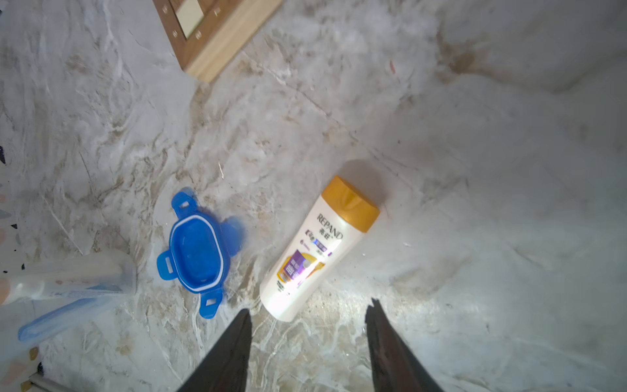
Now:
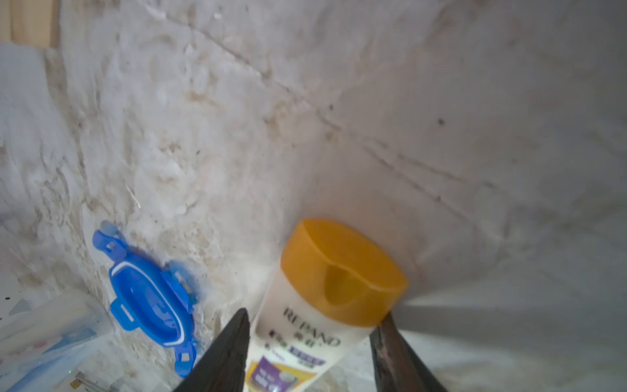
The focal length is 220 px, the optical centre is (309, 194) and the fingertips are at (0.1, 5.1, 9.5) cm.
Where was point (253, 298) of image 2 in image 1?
[286, 241]
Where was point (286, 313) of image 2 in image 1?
[319, 217]
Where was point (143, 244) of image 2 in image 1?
[212, 205]
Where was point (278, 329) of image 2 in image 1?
[311, 229]
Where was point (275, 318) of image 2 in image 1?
[311, 222]
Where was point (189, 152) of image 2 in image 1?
[274, 145]
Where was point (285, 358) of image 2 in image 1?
[310, 248]
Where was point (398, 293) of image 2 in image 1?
[376, 216]
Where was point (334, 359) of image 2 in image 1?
[336, 253]
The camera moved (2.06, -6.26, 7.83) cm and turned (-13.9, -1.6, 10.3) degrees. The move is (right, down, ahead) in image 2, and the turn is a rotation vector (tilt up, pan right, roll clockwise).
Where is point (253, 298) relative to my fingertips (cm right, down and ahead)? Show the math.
In image 1: (286, 241)
Lens distortion: small
Without the rotation = (286, 241) rotated by (13.9, 1.6, -10.3) degrees = (296, 190)
Parallax in y = 190 - 298 = -108 px
Pixels from centre = 190 - 194 = -4 px
Depth = (focal length × move down - pixels from centre × move ahead) / parallax = (220 × (-6.26) - (-4) × 7.83) / (-108) = (-1377.2 - (-31.32)) / (-108) = -1345.88 / (-108) = 12.5 cm
Right of the camera ≈ -3.1 cm
Down from the camera ≈ 5.5 cm
From the fingertips = (right, down, depth) - fingertips = (-3.1, 5.5, 12.5) - (0.1, 5.1, 9.5) = (-3.2, 0.4, 3.0) cm
Would the fingertips close on that exact spot? no
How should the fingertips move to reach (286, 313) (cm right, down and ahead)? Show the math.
In image 1: (319, 217)
Lens distortion: small
Without the rotation = (319, 217) rotated by (13.9, 1.6, -10.3) degrees = (324, 161)
Parallax in y = 161 - 313 = -152 px
Pixels from centre = 161 - 194 = -33 px
Depth = (focal length × move down - pixels from centre × move ahead) / parallax = (220 × (-6.26) - (-33) × 7.83) / (-152) = (-1377.2 - (-258.39)) / (-152) = -1118.81 / (-152) = 7.4 cm
Right of the camera ≈ -0.7 cm
Down from the camera ≈ 3.7 cm
From the fingertips = (right, down, depth) - fingertips = (-0.7, 3.7, 7.4) - (0.1, 5.1, 9.5) = (-0.8, -1.4, -2.1) cm
Would the fingertips close on that exact spot? no
